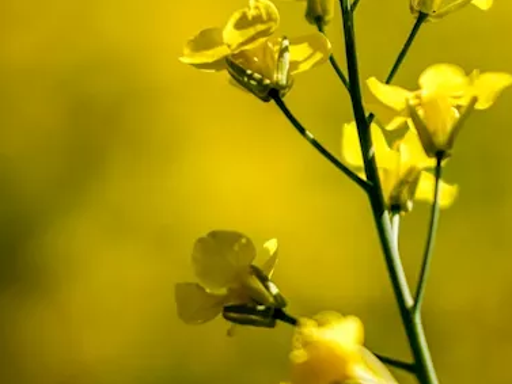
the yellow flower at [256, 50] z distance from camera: 19.7 cm
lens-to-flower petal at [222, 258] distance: 19.4 cm
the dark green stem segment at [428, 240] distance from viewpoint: 19.5 cm
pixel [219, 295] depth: 19.6 cm
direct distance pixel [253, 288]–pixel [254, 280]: 0.1 cm
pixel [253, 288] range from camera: 19.5 cm
